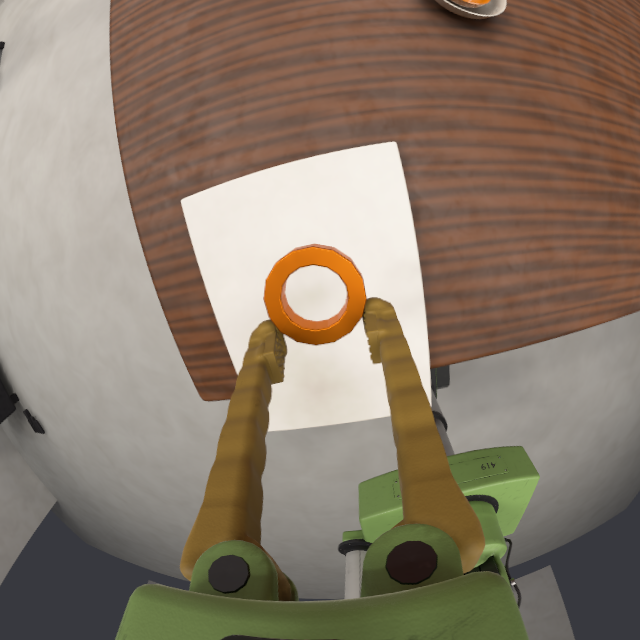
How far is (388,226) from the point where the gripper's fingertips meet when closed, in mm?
208

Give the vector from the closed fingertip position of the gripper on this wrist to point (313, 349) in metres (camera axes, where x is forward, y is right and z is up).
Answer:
(0.221, -0.011, -0.034)

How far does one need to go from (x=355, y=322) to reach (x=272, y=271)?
0.053 metres

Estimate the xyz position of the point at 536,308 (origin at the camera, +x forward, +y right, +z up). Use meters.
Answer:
(0.358, 0.326, 0.017)

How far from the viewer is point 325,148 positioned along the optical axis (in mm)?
308

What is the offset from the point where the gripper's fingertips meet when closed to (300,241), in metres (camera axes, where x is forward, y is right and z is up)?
(0.168, -0.025, 0.100)

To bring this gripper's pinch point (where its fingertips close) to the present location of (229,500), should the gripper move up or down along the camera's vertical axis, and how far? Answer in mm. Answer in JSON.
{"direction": "down", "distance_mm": 40}

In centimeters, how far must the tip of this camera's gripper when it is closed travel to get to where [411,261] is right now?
21.4

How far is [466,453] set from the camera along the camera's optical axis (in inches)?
19.79

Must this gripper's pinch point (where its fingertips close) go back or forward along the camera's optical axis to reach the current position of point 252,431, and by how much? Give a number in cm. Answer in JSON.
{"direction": "back", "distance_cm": 8.4}

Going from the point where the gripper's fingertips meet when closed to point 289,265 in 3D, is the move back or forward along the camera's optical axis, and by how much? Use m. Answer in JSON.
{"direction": "back", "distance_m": 0.021}

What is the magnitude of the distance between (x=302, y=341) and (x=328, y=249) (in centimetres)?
5.5

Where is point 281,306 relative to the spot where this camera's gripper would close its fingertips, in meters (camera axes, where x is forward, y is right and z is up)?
(-0.012, -0.023, 0.013)

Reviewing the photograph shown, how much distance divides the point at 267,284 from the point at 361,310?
53 millimetres

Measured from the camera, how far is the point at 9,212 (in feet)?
4.214

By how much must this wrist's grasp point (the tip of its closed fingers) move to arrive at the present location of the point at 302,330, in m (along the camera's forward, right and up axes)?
(-0.008, -0.012, 0.000)

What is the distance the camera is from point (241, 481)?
0.224 ft

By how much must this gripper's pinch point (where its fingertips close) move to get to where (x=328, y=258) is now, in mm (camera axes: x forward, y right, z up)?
(-23, 2, 38)

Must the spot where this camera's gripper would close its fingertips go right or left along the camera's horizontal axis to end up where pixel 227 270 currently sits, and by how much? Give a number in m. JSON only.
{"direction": "left", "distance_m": 0.121}

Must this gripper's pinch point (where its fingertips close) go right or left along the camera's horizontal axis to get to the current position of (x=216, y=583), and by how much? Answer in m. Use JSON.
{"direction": "left", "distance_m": 0.022}
